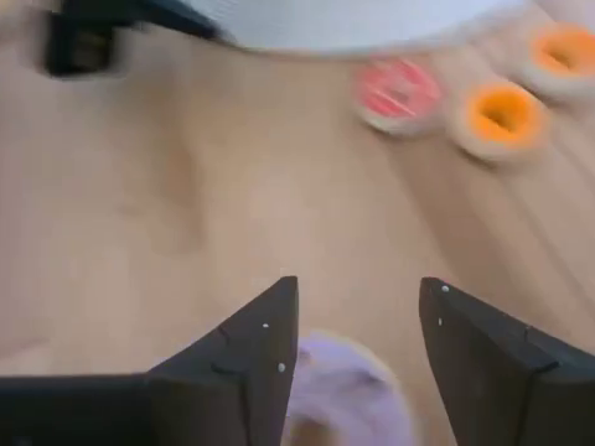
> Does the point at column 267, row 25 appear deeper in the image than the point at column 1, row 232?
Yes
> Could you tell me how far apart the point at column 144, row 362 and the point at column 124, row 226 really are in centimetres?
8 cm
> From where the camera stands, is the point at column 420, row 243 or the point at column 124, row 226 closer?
The point at column 420, row 243
